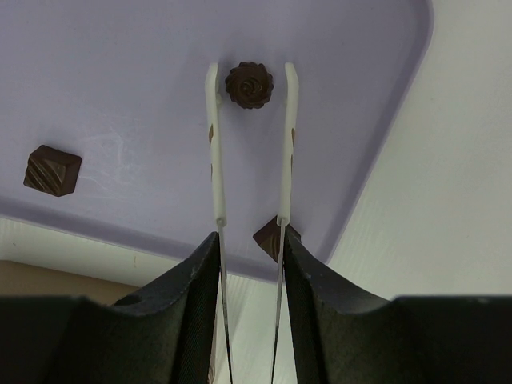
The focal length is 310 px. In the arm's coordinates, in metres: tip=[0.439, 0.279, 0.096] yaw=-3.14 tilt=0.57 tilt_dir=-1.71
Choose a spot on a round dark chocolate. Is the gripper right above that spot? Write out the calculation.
Round dark chocolate: pixel (249, 84)
Spot straight below the gripper: (241, 188)
Error right in the picture ≈ 0.005 m
Error up in the picture ≈ 0.071 m
Picture right, in the arm's axes = (cos(yaw), sin(yaw)) = (cos(-3.14), sin(-3.14)) = (-1.000, -0.002)
Picture up, in the arm's axes = (-sin(yaw), cos(yaw)) = (0.002, -1.000)
Move = error right × picture right + error up × picture up = 0.005 × (-1.000, -0.002) + 0.071 × (0.002, -1.000) = (-0.005, -0.071) m
Target = tip + move = (0.439, 0.279) + (-0.005, -0.071) = (0.434, 0.208) m
Distance to move = √((-0.005)² + (-0.071)²) = 0.071 m
Lined up (within 0.02 m)? 0.071 ≥ 0.02, so no
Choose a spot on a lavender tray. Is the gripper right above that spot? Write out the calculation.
Lavender tray: pixel (121, 65)
Spot straight below the gripper: (241, 188)
Error right in the picture ≈ -0.074 m
Error up in the picture ≈ 0.083 m
Picture right, in the arm's axes = (cos(yaw), sin(yaw)) = (cos(-3.14), sin(-3.14)) = (-1.000, -0.002)
Picture up, in the arm's axes = (-sin(yaw), cos(yaw)) = (0.002, -1.000)
Move = error right × picture right + error up × picture up = -0.074 × (-1.000, -0.002) + 0.083 × (0.002, -1.000) = (0.074, -0.083) m
Target = tip + move = (0.439, 0.279) + (0.074, -0.083) = (0.513, 0.196) m
Distance to move = √(0.074² + (-0.083)²) = 0.111 m
Lined up (within 0.02 m)? 0.111 ≥ 0.02, so no
